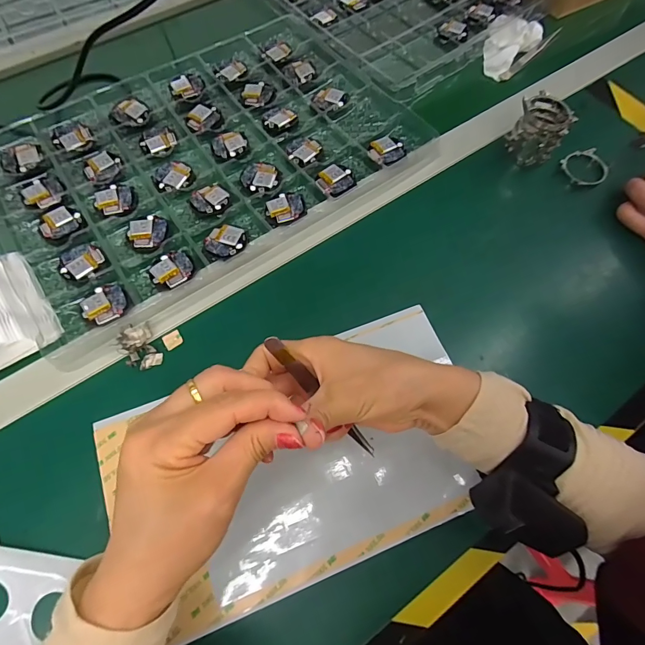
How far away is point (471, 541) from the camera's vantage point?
0.294 m

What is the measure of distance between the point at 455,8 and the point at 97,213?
0.546 meters

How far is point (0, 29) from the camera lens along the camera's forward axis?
0.519m

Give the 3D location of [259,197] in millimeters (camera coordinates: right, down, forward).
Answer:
(-66, -132, 415)

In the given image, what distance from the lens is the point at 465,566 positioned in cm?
28.4

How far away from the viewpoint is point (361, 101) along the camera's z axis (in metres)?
0.470

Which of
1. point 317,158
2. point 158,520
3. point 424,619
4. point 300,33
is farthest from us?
point 300,33

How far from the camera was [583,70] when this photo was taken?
1.585ft

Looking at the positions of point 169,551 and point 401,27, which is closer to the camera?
point 169,551

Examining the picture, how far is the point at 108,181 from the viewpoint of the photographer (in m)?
0.425

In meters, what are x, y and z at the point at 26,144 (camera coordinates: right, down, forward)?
(-0.330, -0.198, 0.439)

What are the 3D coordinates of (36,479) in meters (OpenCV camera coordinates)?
(-0.222, 0.122, 0.306)

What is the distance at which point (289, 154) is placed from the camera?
0.443 meters

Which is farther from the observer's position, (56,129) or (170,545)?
(56,129)

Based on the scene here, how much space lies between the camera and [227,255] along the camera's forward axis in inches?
14.95

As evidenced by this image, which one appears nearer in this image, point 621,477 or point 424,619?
point 621,477

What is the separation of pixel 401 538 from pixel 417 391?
0.132 m

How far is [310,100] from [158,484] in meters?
0.462

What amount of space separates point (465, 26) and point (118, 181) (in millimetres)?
495

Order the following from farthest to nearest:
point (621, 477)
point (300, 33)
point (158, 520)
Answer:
point (300, 33) → point (621, 477) → point (158, 520)

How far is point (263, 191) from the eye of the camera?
1.372 ft

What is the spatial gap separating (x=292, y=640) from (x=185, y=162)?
45.7 centimetres

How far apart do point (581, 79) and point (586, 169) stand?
13.8cm
